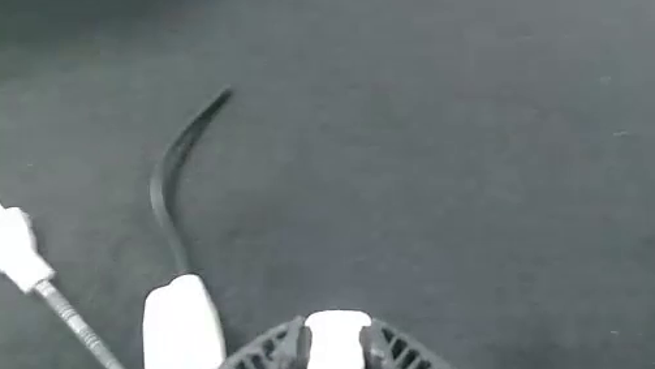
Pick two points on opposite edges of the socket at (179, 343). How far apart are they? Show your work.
True size ≈ 2.7 cm
Edges: (144, 346), (224, 341)
Size in pixels = sqrt((224 - 144)^2 + (346 - 341)^2) = 80 px
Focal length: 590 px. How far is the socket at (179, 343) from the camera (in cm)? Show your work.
Depth = focal length * true size / size in pixels = 590 * 2.7 / 80 = 19.9 cm
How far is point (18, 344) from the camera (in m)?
0.226
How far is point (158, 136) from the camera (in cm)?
27.3
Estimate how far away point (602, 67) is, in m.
0.282
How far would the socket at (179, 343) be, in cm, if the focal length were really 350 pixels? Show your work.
Depth = focal length * true size / size in pixels = 350 * 2.7 / 80 = 11.8 cm
